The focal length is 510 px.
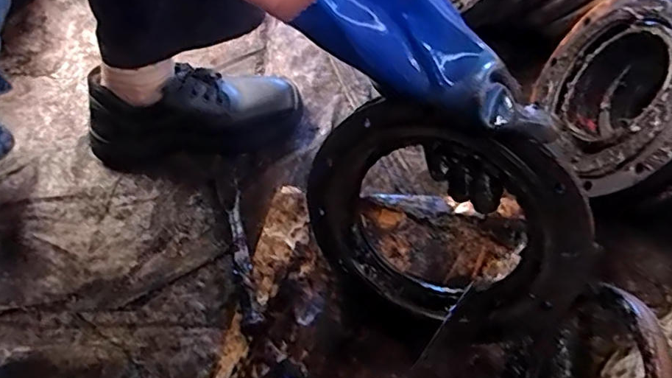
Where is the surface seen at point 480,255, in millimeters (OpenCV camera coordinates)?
(149, 68, 538)

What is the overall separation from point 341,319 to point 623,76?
1.309 feet

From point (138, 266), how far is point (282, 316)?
174 millimetres

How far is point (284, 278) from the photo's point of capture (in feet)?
1.794

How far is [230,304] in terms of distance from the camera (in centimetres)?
54.3

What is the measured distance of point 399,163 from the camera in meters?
0.630

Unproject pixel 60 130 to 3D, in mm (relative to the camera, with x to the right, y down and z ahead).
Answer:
(-361, -77, 661)

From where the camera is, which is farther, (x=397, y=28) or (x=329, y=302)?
(x=329, y=302)

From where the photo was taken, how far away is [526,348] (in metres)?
0.490

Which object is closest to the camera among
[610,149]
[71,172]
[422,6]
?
[422,6]

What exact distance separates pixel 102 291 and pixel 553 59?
0.586 m

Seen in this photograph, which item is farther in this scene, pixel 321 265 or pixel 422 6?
pixel 321 265

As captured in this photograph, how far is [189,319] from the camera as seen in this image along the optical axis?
1.748ft

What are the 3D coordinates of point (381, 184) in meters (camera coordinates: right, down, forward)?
(0.054, -0.006, 0.614)

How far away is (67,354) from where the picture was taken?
1.693 feet

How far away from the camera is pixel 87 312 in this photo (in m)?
0.535

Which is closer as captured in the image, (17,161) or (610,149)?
(610,149)

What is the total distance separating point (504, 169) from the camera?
39.4cm

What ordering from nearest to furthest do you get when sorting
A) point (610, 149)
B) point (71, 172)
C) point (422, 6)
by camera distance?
point (422, 6) → point (610, 149) → point (71, 172)

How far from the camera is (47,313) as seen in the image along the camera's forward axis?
53.1 cm

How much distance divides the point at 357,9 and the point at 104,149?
409 mm

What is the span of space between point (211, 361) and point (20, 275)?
0.234 meters

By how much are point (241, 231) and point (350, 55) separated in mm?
280
